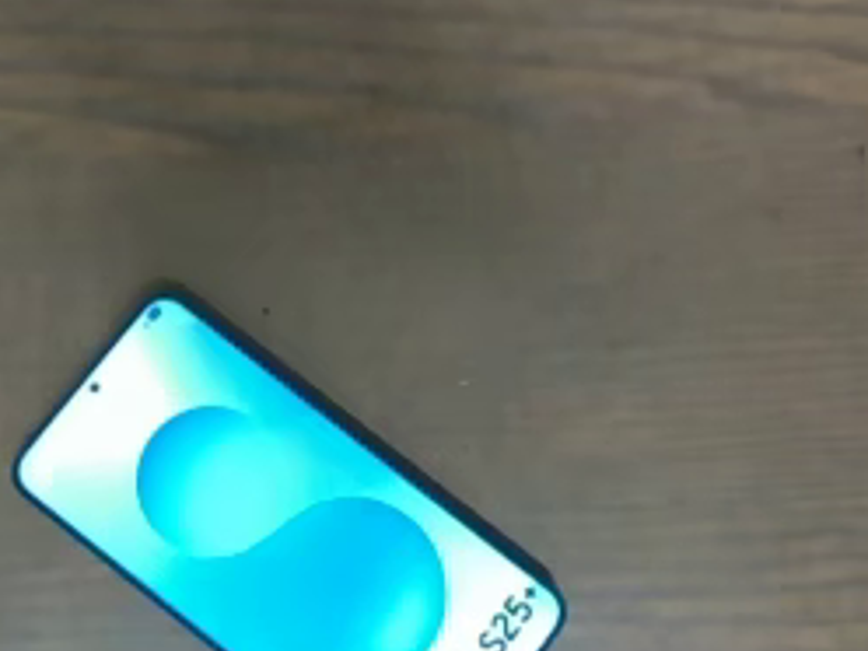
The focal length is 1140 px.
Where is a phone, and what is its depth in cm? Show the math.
Position in the image: (267, 519)
Edges: (211, 646), (376, 437)
Size in pixels = √((376 - 211)² + (646 - 437)²) = 266 px
Physical size ≈ 7.7 cm
Depth = focal length · physical size / size in pixels = 1140 · 7.7 / 266 = 33.0 cm
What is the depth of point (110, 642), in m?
0.334
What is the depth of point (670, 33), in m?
0.378
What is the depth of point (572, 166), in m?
0.368
